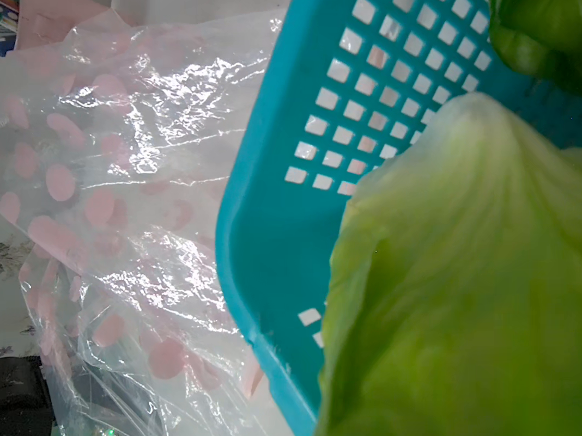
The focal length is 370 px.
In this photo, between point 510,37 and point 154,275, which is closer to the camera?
point 510,37

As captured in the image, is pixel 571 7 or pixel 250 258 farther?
pixel 250 258

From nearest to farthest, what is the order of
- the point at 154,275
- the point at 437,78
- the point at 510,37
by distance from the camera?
the point at 510,37
the point at 437,78
the point at 154,275

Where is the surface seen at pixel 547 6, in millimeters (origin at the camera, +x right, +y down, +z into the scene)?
(68, -53, 87)

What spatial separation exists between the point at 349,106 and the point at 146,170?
0.631ft

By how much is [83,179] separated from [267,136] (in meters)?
0.236

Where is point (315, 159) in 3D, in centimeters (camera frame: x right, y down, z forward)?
(1.0, -2.0, 13.5)

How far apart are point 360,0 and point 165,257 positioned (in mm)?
222

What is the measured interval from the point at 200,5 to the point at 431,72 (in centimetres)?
33.9

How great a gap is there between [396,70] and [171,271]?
215 mm

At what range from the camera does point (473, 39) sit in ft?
0.406

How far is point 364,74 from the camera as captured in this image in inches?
4.87

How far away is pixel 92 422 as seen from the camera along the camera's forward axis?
0.390 meters

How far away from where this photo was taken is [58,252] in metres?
0.332

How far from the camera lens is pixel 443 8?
0.386ft

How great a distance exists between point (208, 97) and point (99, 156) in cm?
10.6

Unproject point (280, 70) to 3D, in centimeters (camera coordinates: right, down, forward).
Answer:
(-0.2, -4.5, 12.2)

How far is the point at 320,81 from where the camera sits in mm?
120

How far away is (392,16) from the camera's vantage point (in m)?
0.114

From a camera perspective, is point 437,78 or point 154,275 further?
point 154,275

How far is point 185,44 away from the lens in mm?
247

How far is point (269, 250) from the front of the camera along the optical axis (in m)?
0.144

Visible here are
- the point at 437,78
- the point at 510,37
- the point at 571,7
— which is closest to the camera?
the point at 571,7
